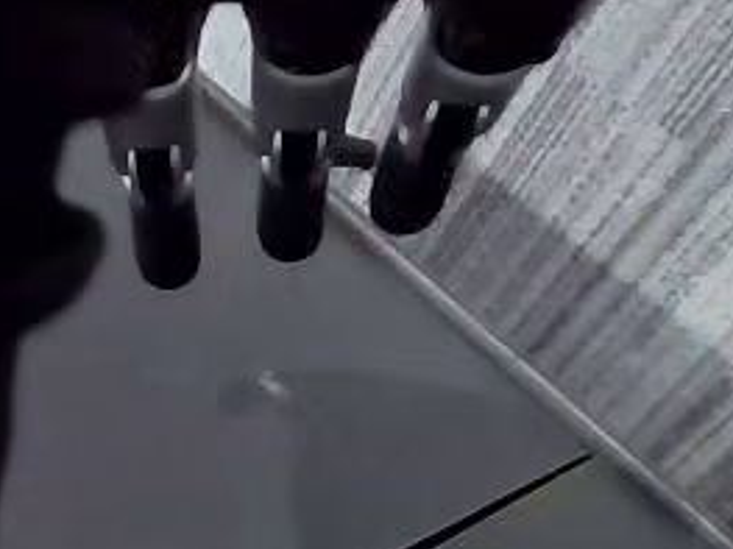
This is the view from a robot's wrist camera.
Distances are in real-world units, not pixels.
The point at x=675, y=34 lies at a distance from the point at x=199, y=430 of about 51.1 cm.
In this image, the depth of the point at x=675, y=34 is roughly 65.9 cm.
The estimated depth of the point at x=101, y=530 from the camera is 20.6 cm.
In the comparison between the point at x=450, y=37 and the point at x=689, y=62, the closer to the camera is the point at x=450, y=37.
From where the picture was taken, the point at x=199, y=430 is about 26.4 cm away.
